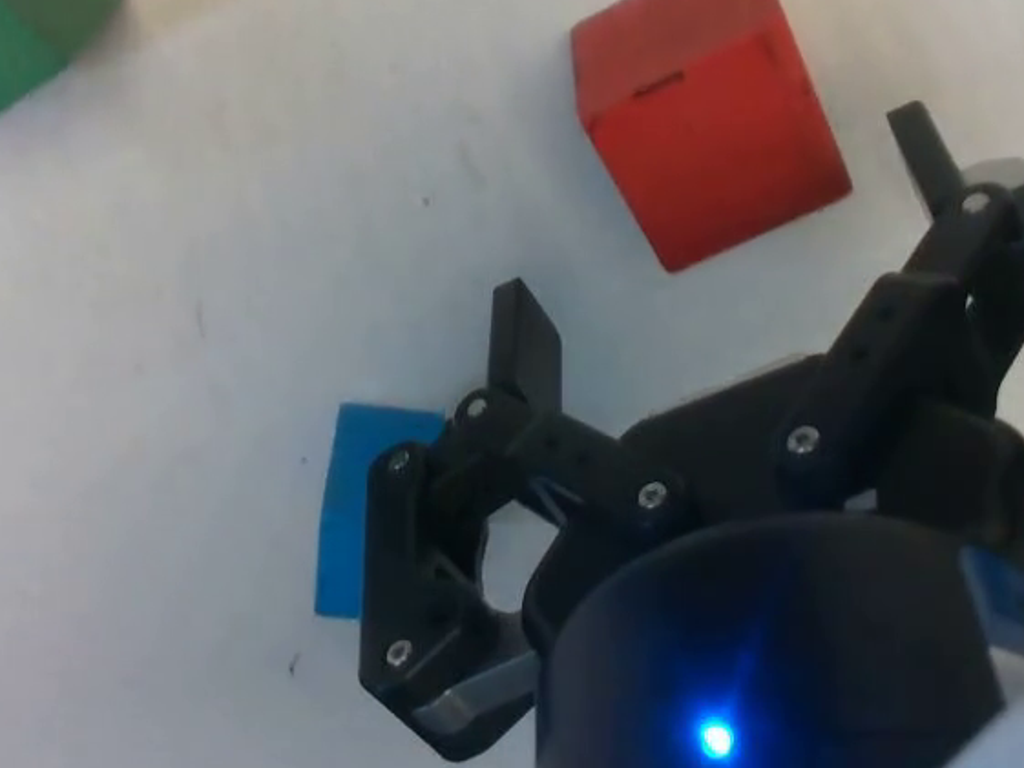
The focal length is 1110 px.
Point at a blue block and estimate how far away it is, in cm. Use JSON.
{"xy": [369, 431], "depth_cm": 35.7}
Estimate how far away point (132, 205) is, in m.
0.312
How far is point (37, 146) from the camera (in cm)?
30.0
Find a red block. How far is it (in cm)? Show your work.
Pixel: (703, 119)
Endpoints: (599, 153), (801, 63)
Size in the image = √((801 − 599)² + (153 − 63)²) = 221 px
True size ≈ 4.7 cm
Depth = focal length × true size / size in the image = 1110 × 4.7 / 221 = 23.6 cm
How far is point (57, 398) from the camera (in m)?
0.356
